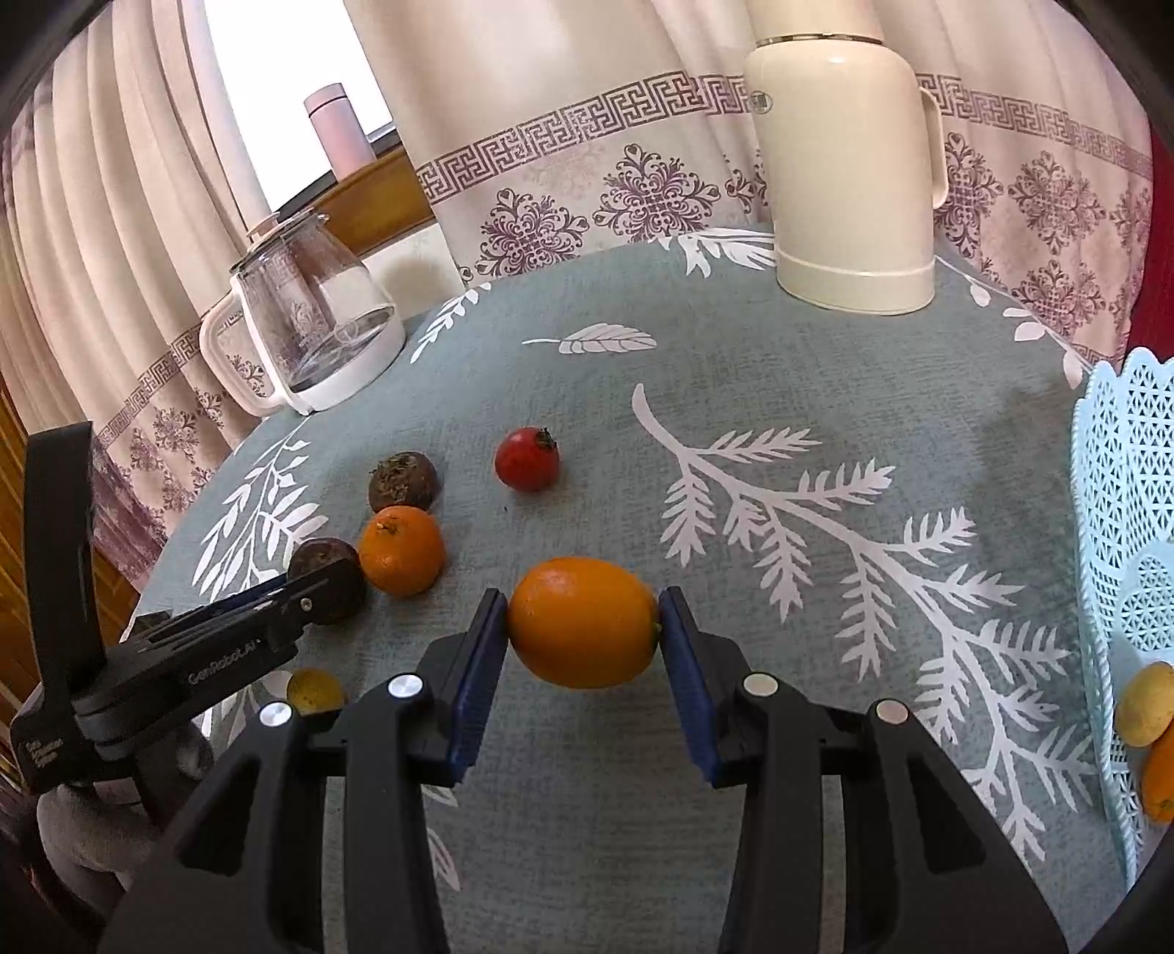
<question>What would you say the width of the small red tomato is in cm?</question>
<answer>Somewhere near 3.0 centimeters.</answer>
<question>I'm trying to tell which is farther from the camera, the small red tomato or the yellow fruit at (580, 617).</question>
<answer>The small red tomato, I'd say.</answer>
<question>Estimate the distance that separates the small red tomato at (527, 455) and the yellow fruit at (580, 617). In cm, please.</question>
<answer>They're about 10.6 centimeters apart.</answer>
